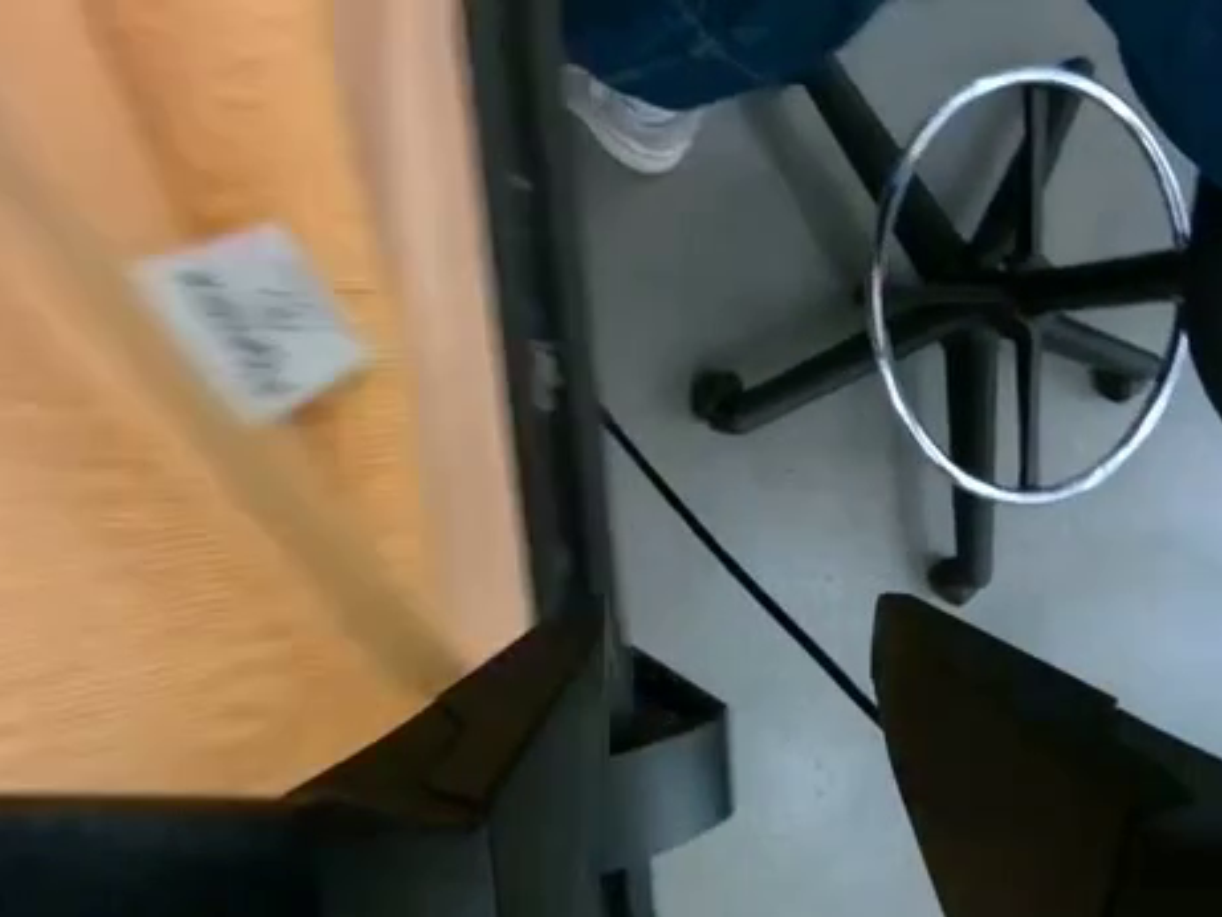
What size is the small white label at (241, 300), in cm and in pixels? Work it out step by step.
Physical span: about 3.1 cm
Endpoints: (201, 245), (311, 397)
Span in pixels = sqrt((311 - 201)^2 + (397 - 245)^2) = 188 px
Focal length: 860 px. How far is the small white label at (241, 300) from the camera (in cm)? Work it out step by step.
Depth = focal length * physical span / span in pixels = 860 * 3.1 / 188 = 14.2 cm
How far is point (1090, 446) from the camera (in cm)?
112.7
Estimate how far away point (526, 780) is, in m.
0.065
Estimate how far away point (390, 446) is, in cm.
16.2
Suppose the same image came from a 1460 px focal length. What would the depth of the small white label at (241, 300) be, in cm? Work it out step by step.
Depth = focal length * physical span / span in pixels = 1460 * 3.1 / 188 = 24.1 cm
